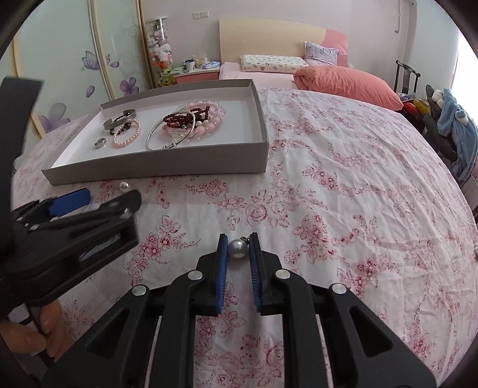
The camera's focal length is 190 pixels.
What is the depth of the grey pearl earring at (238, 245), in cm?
12.3
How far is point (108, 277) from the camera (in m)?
0.11
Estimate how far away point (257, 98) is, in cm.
21.7
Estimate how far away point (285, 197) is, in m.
0.15
